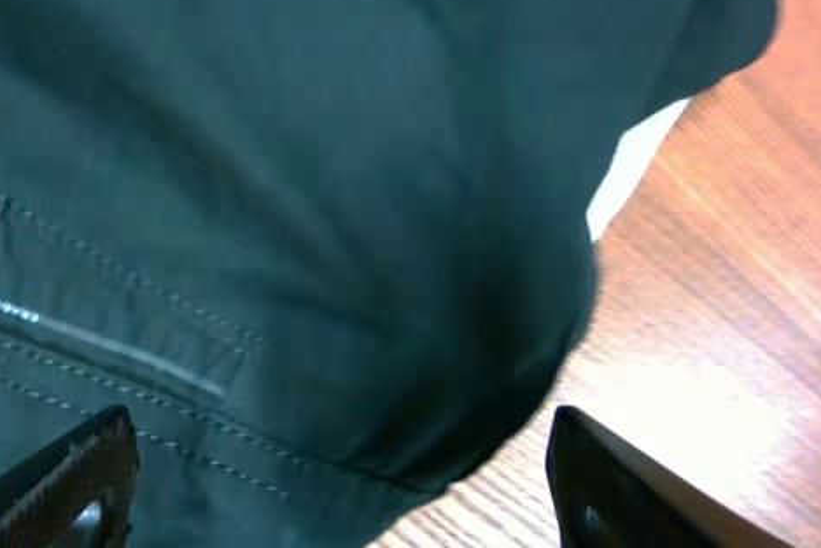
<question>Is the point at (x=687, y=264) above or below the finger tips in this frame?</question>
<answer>Above</answer>
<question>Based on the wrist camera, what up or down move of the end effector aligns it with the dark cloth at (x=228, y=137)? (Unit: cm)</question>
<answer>Up 1.7 cm</answer>
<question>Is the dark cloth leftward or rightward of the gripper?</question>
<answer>Left</answer>
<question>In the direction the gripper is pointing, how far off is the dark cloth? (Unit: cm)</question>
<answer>11.5 cm</answer>
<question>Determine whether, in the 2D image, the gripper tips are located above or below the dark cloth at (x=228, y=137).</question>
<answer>Below</answer>
